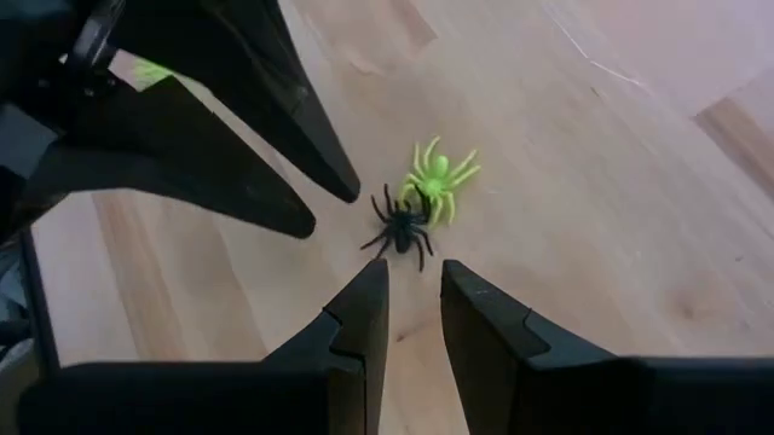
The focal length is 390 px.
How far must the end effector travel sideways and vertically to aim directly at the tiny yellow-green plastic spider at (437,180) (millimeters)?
right: 9 mm; up: 16 mm
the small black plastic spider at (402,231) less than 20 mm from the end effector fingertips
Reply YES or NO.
NO
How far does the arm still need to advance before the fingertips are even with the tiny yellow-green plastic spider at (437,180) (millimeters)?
about 47 mm
